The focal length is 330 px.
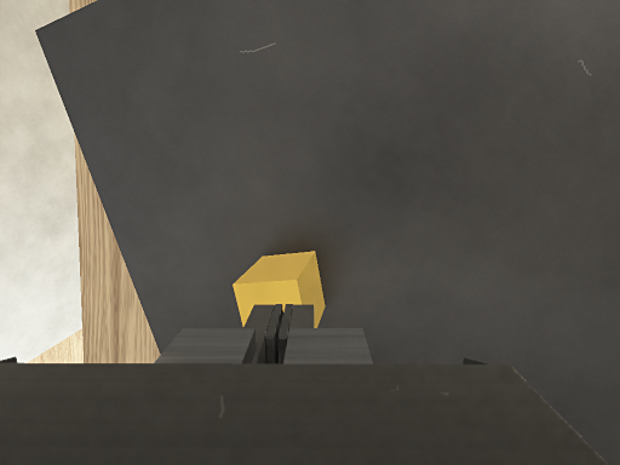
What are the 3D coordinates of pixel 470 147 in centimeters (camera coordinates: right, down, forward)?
(8.5, -4.5, 17.7)

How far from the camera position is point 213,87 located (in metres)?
0.199

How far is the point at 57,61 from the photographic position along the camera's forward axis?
218mm

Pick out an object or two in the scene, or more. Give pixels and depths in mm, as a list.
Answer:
- block (281, 283): 173 mm

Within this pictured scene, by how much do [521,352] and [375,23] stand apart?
205mm

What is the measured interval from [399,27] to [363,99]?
38 mm

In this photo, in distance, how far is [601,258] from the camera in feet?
0.581

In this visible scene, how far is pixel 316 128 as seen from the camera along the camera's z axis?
192 mm

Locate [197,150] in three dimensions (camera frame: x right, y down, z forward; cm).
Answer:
(-7.2, -5.2, 21.2)

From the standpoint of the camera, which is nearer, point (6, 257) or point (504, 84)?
point (504, 84)

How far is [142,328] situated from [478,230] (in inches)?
10.00

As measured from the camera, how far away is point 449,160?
0.593ft

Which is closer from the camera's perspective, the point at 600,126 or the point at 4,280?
the point at 600,126

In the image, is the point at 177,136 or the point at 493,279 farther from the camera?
the point at 177,136

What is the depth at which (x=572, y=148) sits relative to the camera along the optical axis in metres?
0.167

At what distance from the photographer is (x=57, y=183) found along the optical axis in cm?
59.3

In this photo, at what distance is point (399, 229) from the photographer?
197mm

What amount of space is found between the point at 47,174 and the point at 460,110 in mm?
664
